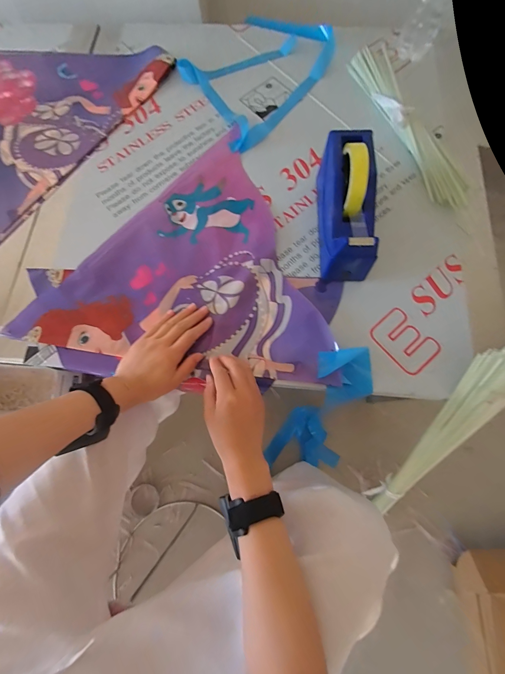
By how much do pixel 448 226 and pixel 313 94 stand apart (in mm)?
378

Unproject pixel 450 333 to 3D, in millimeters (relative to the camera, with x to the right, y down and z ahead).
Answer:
(301, -5, 434)

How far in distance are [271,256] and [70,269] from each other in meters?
0.34

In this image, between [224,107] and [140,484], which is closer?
[224,107]

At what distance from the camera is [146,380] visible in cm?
39.5

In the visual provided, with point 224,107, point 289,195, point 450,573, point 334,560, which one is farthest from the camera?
point 450,573

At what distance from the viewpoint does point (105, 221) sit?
510mm

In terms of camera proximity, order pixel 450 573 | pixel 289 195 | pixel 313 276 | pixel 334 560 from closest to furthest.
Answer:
1. pixel 334 560
2. pixel 313 276
3. pixel 289 195
4. pixel 450 573

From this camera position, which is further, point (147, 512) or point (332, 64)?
point (147, 512)

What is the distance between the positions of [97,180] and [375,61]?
0.59m

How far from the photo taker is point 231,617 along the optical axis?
31.5cm

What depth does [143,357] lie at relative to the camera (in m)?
0.41

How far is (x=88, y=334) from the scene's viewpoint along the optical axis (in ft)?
1.48

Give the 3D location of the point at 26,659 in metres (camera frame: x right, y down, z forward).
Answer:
(-0.232, 0.331, 0.294)

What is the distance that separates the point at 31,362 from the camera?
444 millimetres

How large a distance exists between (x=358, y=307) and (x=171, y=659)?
1.609 feet

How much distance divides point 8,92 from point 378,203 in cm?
78.7

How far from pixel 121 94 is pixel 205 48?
0.23 metres

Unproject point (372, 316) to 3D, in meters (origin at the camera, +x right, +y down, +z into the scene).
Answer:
(0.192, -0.033, 0.460)

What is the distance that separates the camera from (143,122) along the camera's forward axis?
1.868 feet

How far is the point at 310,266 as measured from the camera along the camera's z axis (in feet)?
1.55

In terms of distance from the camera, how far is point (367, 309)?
0.46m

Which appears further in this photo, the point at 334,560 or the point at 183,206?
the point at 183,206
